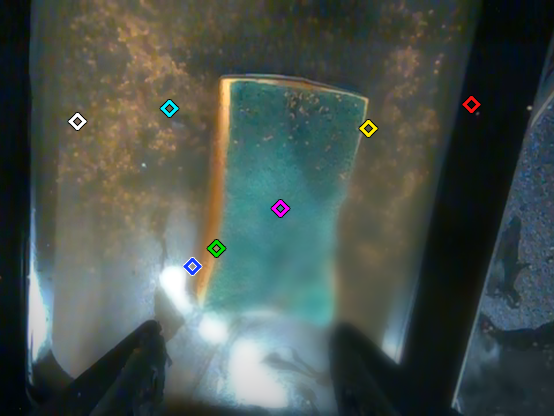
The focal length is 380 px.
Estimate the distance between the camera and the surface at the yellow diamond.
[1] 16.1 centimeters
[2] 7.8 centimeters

[1]

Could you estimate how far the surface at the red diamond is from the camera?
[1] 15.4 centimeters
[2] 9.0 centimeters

[1]

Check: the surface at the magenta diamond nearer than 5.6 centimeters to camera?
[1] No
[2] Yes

[1]

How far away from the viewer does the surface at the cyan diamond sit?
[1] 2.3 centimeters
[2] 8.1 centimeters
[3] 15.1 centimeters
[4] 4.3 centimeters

[3]

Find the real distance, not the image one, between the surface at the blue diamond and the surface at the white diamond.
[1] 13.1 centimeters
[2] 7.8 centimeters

[2]

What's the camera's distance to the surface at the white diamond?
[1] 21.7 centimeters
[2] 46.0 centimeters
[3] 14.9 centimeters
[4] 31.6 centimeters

[3]

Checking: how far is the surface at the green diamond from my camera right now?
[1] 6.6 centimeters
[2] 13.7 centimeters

[2]

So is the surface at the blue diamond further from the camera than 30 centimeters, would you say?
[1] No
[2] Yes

[1]

